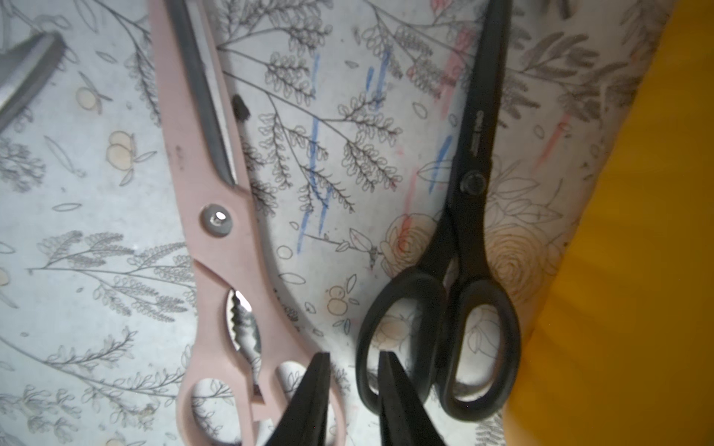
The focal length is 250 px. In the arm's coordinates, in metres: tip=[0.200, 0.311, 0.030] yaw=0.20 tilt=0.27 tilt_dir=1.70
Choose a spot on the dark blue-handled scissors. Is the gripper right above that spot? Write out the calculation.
Dark blue-handled scissors: at (457, 240)
Where the gripper would land: (354, 336)
Offset right in the image: about 0.042 m
Offset up in the image: about 0.042 m
Image right, in the arm's axes = (cos(yaw), sin(yaw)) = (cos(0.20), sin(0.20)) = (0.980, 0.199)
Image up, in the arm's axes = (-sin(yaw), cos(yaw)) = (-0.199, 0.980)
Move = offset right * image right + offset up * image up = 0.042 * (0.980, 0.199) + 0.042 * (-0.199, 0.980) = (0.033, 0.050) m
New position = tip + move = (0.200, 0.311) + (0.033, 0.050) = (0.233, 0.361) m
Distance to move = sqrt(0.033^2 + 0.050^2) = 0.060 m
Lined up (within 0.02 m)? 0.060 >= 0.02, so no
